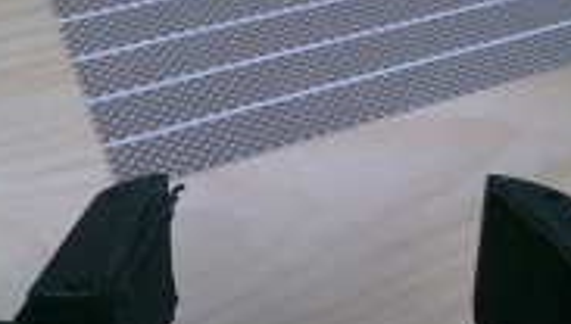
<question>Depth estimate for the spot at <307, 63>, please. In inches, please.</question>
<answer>6.7 inches</answer>
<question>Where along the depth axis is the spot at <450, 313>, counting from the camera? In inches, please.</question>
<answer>5.6 inches</answer>
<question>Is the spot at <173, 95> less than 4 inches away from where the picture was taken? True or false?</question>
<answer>False</answer>
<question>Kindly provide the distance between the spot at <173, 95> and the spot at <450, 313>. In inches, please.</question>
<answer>3.1 inches</answer>
